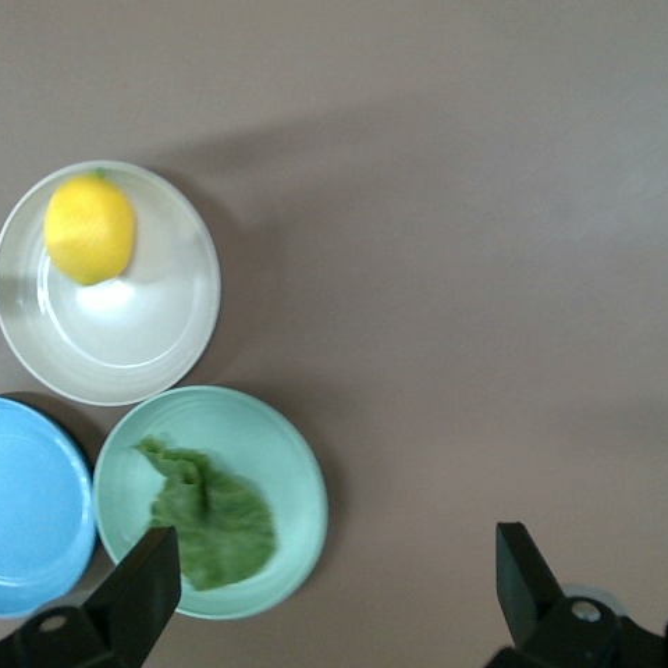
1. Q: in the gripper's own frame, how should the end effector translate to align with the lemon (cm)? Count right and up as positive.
-19.6, 11.6
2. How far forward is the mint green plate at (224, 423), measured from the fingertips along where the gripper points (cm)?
28.0
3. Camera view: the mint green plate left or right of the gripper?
left
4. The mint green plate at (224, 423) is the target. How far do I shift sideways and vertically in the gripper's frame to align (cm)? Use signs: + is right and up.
-11.1, -4.5
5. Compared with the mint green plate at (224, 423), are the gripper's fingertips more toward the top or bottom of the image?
bottom
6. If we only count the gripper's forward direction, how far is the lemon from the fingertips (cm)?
24.3
